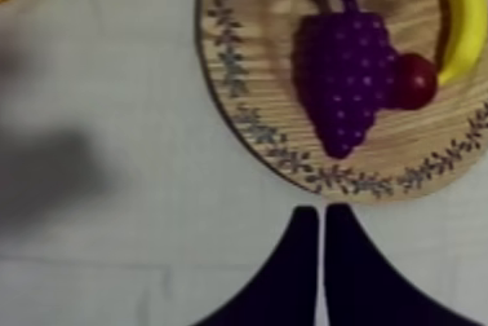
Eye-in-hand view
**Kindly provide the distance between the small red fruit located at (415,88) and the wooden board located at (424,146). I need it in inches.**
I'd say 3 in.

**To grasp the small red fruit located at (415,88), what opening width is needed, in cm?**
4 cm

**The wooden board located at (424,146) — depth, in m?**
It's 0.45 m away.

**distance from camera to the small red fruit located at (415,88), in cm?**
I'd say 41 cm.

